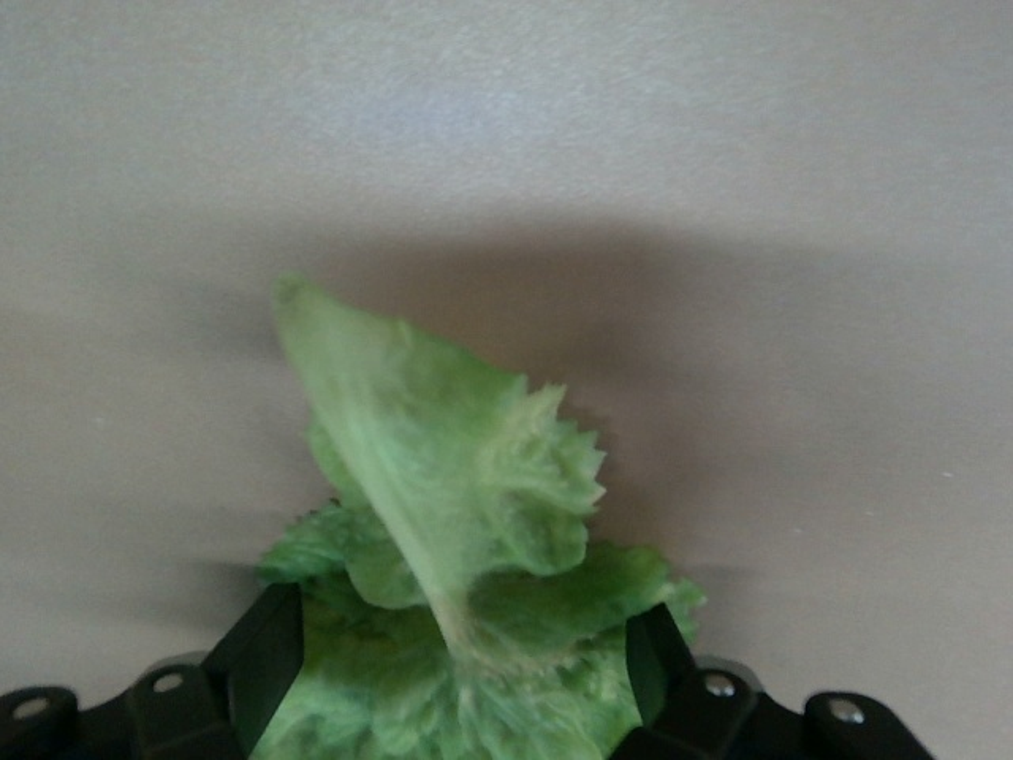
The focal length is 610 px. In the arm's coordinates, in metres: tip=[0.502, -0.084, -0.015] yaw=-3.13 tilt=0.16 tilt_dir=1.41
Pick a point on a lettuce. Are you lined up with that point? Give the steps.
Lettuce: at (466, 610)
Where the gripper would land: (470, 605)
Gap right in the image ≈ 0.003 m
Gap up in the image ≈ 0.031 m
Image right, in the arm's axes = (cos(yaw), sin(yaw)) = (cos(-3.13), sin(-3.13)) = (-1.000, -0.012)
Image up, in the arm's axes = (-sin(yaw), cos(yaw)) = (0.012, -1.000)
Move = gap right · image right + gap up · image up = 0.003 · (-1.000, -0.012) + 0.031 · (0.012, -1.000) = (-0.003, -0.031) m
Target = tip + move = (0.502, -0.084) + (-0.003, -0.031) = (0.499, -0.115) m
Length of the move = √((-0.003)² + (-0.031)²) = 0.031 m
Lined up (within 0.02 m)? 0.031 ≥ 0.02, so no
